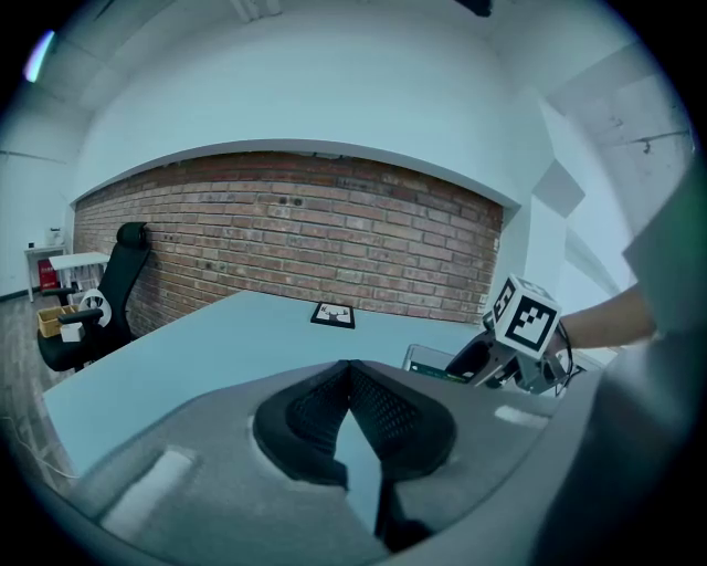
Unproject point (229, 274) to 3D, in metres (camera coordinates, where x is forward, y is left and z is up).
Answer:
(0.724, 0.607, 0.033)

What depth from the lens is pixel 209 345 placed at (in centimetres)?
30.9

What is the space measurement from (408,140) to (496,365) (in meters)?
0.744

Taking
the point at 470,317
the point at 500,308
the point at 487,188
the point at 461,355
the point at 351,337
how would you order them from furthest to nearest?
the point at 470,317
the point at 487,188
the point at 351,337
the point at 461,355
the point at 500,308

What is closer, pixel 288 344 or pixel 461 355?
pixel 461 355

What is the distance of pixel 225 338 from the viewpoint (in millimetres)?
353

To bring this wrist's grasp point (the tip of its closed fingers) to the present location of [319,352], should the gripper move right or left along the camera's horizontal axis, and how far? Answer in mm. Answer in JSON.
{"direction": "left", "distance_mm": 87}

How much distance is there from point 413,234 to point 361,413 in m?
0.744

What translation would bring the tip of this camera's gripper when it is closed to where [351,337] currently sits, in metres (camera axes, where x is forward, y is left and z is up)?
(0.389, 0.006, -0.121)

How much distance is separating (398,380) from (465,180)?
0.837 m

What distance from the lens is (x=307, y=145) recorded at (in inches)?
21.57

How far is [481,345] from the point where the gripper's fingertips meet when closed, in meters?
0.239

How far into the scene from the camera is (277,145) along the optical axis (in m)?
0.549

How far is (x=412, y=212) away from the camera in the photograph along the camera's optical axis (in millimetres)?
698

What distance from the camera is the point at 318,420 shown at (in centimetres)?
7.3

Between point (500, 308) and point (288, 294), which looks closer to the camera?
point (500, 308)

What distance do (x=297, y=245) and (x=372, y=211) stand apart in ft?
1.192

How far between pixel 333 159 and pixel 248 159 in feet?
1.391

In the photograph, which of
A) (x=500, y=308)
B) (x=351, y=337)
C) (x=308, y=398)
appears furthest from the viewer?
(x=351, y=337)

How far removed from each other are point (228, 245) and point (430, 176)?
1.024 meters

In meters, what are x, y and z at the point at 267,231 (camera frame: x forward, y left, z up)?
(0.697, 0.379, 0.226)

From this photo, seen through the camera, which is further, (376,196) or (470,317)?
(470,317)

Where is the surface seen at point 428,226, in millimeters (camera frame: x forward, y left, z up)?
(709, -354, 255)

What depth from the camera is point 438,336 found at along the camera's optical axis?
599 millimetres

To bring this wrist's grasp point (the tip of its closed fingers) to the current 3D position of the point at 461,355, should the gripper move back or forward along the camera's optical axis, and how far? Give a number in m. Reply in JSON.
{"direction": "forward", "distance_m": 0.137}

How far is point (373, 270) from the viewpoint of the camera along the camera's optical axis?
2.423ft

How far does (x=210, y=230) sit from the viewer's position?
68.3 cm
